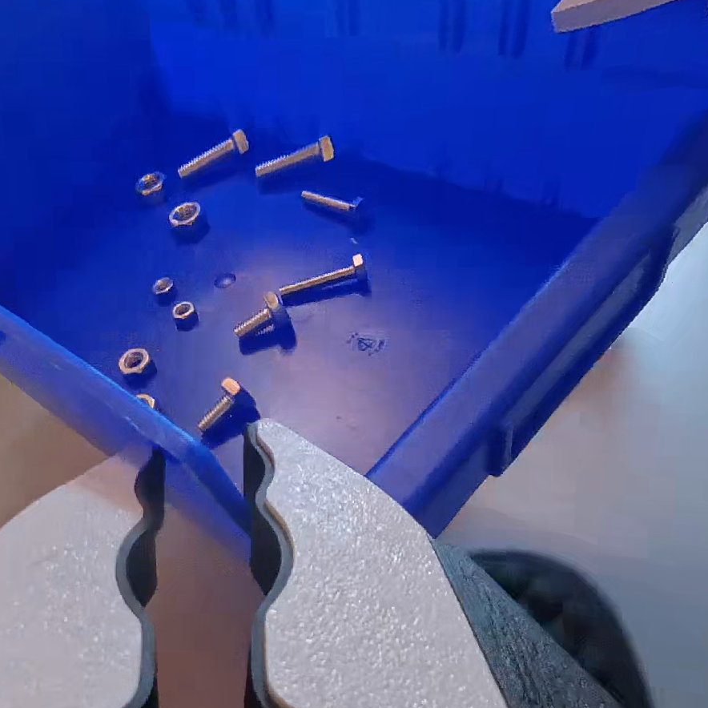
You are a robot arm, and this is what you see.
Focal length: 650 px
How much farther than the deep blue plastic bin at (x=393, y=28) is point (x=633, y=429) from the camera, in cm? Just the number. Answer: 9.1
I'm checking: point (x=250, y=321) further than 50 cm from the camera? Answer yes or no. Answer: no
checking depth order, point (x=707, y=491) or point (x=400, y=523) nearer the camera? Answer: point (x=400, y=523)
Farther one, point (x=614, y=179) or point (x=253, y=653)? Answer: point (x=614, y=179)
What is the distance between the camera and point (x=503, y=317), in cm? Just the number. Answer: 25.3
